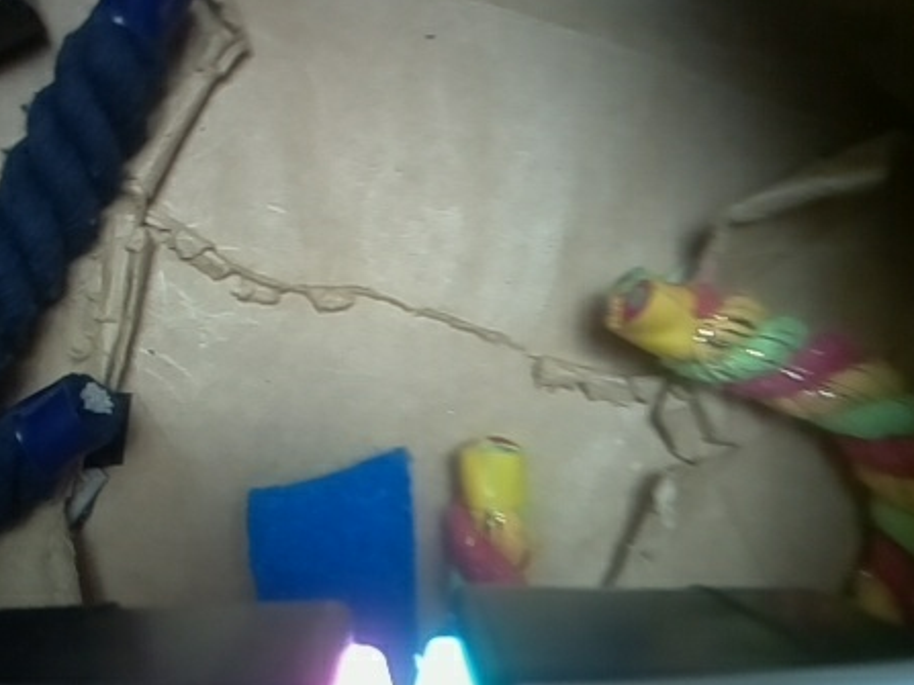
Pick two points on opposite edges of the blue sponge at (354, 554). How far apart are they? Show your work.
Real size ≈ 2.9 cm
Opposite edges: (250, 561), (413, 551)
Size in the image = √((413 − 250)² + (561 − 551)²) = 163 px
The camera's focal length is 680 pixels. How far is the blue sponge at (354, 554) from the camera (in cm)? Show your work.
Distance from the camera = focal length × real size ÷ size in the image = 680 × 2.9 ÷ 163 = 12.1 cm
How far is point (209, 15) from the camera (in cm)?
12.1
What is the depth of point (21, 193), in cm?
10.7
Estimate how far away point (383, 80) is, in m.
0.127
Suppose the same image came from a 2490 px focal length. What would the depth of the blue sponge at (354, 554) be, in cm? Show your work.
Distance from the camera = focal length × real size ÷ size in the image = 2490 × 2.9 ÷ 163 = 44.3 cm
